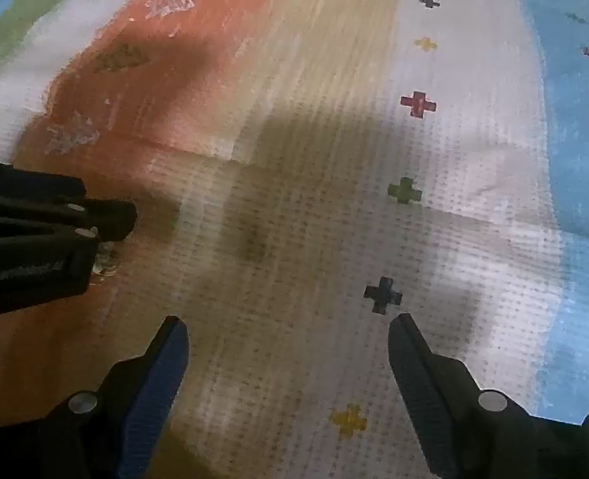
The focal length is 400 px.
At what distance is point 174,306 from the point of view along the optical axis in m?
0.174

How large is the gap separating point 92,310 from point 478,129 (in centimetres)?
22.4

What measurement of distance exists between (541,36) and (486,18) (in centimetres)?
4.8

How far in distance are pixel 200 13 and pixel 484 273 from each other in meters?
0.248

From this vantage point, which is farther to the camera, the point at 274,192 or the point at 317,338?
the point at 274,192

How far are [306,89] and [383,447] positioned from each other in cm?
18.8

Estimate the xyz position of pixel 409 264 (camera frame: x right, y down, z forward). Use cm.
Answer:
(5.2, 1.1, 17.5)

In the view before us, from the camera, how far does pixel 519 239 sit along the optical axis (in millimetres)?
175

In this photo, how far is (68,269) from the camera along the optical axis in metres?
0.093

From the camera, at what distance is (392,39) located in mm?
232

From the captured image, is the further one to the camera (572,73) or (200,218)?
(572,73)

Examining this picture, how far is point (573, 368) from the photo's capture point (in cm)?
15.1

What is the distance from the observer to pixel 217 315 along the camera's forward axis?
0.563ft

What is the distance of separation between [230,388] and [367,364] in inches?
2.30

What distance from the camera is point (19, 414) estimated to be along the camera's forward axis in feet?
0.488

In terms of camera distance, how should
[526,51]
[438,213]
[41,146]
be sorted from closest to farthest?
[438,213]
[41,146]
[526,51]

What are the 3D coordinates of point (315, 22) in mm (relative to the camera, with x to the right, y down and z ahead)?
(14, -145, 240)

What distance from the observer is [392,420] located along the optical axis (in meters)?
0.152

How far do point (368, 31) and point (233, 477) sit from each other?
264 mm

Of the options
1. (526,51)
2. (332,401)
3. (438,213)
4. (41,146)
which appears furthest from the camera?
(526,51)

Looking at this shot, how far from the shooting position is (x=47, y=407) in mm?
153

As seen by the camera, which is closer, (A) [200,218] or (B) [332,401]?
(B) [332,401]

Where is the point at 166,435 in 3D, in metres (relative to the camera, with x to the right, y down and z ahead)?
(-0.055, 0.085, 0.152)
